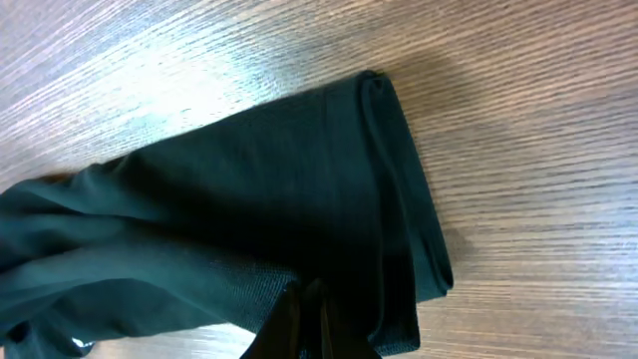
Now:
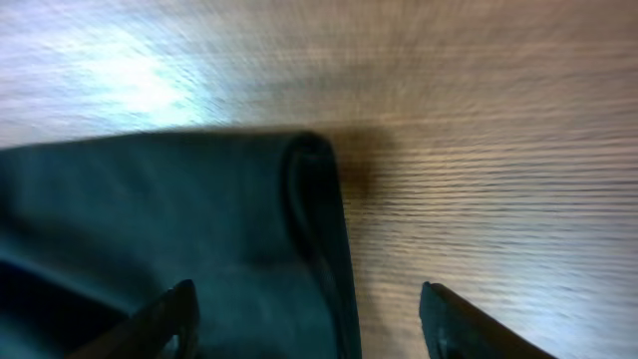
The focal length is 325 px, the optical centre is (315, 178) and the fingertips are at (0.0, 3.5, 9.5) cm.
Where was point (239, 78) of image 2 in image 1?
[301, 41]
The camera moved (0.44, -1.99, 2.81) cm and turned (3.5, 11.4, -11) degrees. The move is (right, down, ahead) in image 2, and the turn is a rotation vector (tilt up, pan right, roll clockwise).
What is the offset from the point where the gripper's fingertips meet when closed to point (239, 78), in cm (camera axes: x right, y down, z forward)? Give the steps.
In image 1: (301, 41)
Lens distortion: small
With the camera's turn undone = (301, 41) rotated by (-3.5, -11.4, 11) degrees = (261, 55)
Shift in y = 55 − 78 = -23 px
Pixels from centre = 55 − 178 = -123 px
Depth = (focal length × move down − pixels from centre × move ahead) / shift = (325 × (-1.99) − (-123) × 2.81) / (-23) = (-646.75 − (-345.63)) / (-23) = -301.12 / (-23) = 13.1 cm
Right of the camera = (x − centre x) × depth / focal length = (239 − 315) × 13.1 / 325 = -3.1 cm
Down from the camera = (y − centre y) × depth / focal length = (78 − 178) × 13.1 / 325 = -4.0 cm
Offset = (right, down, depth) − fingertips = (-3.1, -4.0, 13.1) − (0.0, 3.5, 9.5) = (-3.1, -7.5, 3.6) cm
Between the fingers? no
